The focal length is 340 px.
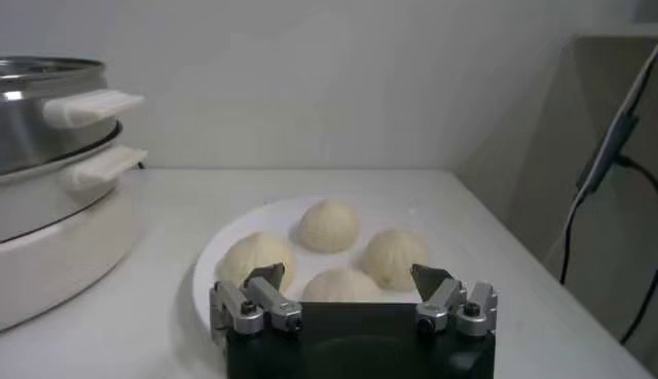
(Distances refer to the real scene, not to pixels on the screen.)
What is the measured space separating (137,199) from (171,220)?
0.098 meters

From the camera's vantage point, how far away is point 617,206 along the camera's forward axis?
0.683 metres

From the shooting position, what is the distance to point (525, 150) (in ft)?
2.207

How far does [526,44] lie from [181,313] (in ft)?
2.205

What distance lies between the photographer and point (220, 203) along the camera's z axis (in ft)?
1.884

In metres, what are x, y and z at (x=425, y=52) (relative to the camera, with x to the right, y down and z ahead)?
(0.161, -0.242, 0.585)

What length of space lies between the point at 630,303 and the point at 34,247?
3.395 feet

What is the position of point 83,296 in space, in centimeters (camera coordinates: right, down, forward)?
(-27.3, 11.5, 36.5)

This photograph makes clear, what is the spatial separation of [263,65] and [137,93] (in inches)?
9.33

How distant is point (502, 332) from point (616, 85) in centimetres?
54.8

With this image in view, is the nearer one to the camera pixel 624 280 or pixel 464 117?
pixel 464 117

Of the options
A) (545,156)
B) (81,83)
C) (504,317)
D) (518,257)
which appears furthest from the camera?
(545,156)

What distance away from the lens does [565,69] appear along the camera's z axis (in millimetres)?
605

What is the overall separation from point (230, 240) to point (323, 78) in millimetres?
332

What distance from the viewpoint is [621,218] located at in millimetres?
708

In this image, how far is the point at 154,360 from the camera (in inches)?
12.04

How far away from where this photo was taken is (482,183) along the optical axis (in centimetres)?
70.1

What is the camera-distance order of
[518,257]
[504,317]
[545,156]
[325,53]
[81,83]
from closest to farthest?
[81,83]
[504,317]
[518,257]
[325,53]
[545,156]

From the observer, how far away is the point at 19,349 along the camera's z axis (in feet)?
0.999

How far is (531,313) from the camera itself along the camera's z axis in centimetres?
40.5

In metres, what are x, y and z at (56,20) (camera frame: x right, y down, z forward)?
(-0.457, -0.282, 0.552)

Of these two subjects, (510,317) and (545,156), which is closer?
(510,317)
